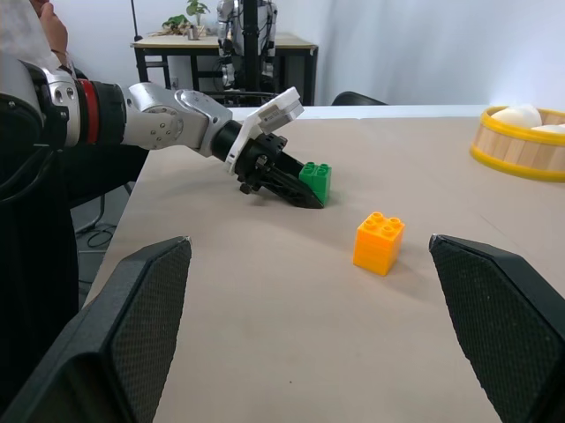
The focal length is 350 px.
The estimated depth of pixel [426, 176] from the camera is 0.48 meters.
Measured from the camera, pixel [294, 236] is 0.34 meters away.
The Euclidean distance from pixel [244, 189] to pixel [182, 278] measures 0.30 meters.
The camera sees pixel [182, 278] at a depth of 0.09 meters.
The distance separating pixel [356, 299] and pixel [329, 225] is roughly 0.10 meters.
